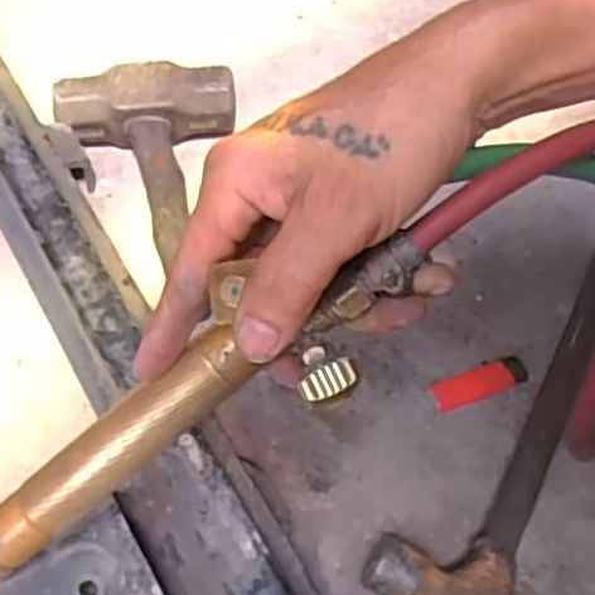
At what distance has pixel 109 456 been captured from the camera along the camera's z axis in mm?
335

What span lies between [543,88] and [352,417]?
37.3cm

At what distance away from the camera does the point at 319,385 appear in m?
0.311

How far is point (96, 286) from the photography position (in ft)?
1.919

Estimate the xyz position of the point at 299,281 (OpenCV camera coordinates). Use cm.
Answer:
(0.0, -0.5, 27.6)

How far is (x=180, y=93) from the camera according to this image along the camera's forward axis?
72.2cm

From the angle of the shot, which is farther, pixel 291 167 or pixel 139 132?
pixel 139 132

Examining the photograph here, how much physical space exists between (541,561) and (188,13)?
62.1 cm

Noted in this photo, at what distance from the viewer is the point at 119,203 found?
0.723 metres

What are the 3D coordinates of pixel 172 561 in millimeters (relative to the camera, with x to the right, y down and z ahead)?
(-80, 166, 529)

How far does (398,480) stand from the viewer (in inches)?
24.42

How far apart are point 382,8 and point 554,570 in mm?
575

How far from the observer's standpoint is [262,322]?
11.14 inches

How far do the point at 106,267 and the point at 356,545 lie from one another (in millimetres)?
268

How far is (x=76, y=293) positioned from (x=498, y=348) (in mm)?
336

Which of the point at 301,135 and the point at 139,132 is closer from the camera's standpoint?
the point at 301,135

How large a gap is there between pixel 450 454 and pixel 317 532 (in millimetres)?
121

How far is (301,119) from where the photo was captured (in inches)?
11.18

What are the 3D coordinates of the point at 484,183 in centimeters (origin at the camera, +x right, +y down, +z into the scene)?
(6.7, -4.2, 30.8)

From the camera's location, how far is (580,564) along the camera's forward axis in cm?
59.7
